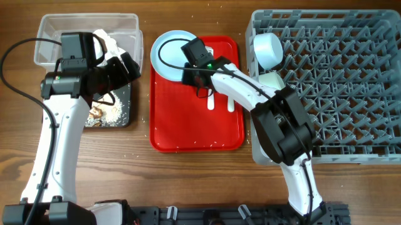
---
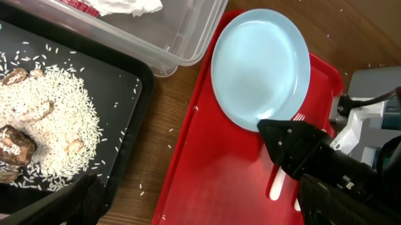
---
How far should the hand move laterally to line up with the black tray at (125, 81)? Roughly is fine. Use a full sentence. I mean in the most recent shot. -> To be in line with the black tray at (125, 81), the fingertips should slide 97 millimetres left.
